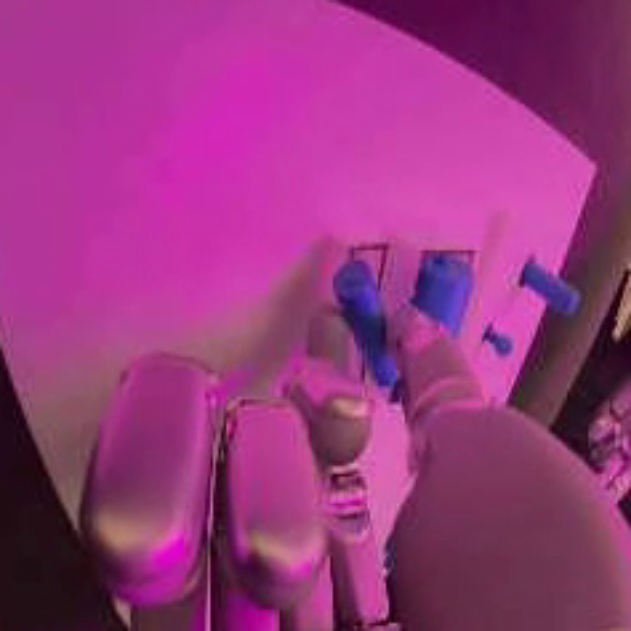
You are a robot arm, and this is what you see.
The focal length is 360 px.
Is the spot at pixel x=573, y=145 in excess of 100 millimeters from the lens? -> Yes.
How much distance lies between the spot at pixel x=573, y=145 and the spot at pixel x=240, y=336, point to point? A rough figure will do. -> Approx. 262 millimeters.
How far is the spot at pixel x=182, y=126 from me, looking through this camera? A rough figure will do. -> Approx. 97 millimeters.
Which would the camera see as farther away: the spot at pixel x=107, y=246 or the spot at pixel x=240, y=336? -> The spot at pixel x=240, y=336.
